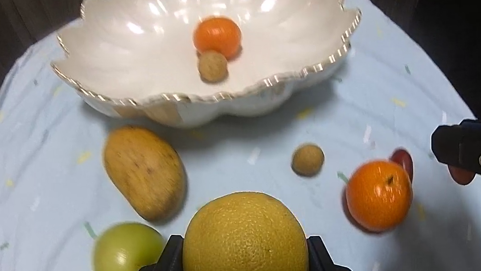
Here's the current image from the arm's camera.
the small brown longan located at (212,65)_width: 2.6 centimetres
the green apple located at (123,256) → the mango located at (144,173) length: 5.8 centimetres
depth at the tangerine located at (218,35): 22.2 centimetres
range to the mango located at (144,173): 16.6 centimetres
camera range to the light blue cloth located at (337,119): 21.5 centimetres
the green apple located at (123,256) range from camera: 12.7 centimetres
